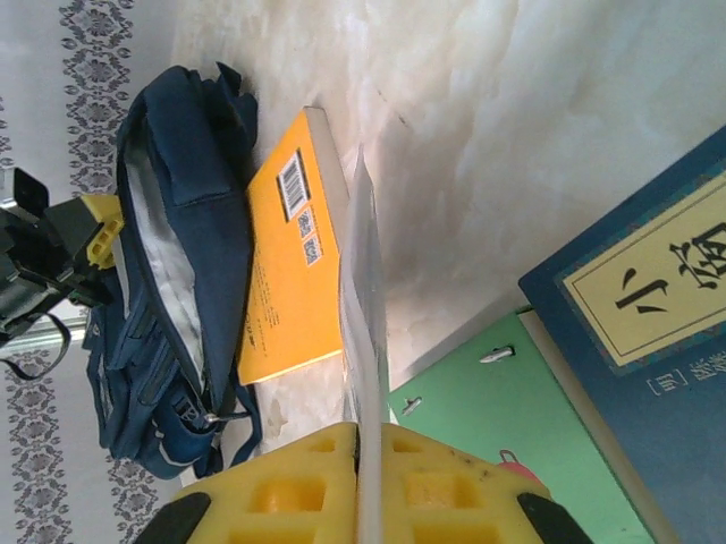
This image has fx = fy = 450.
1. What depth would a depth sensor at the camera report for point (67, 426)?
around 81.5 centimeters
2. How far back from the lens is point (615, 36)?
around 13.3 centimeters
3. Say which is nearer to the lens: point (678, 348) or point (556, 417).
point (678, 348)
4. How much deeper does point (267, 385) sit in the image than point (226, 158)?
around 5.4 centimeters
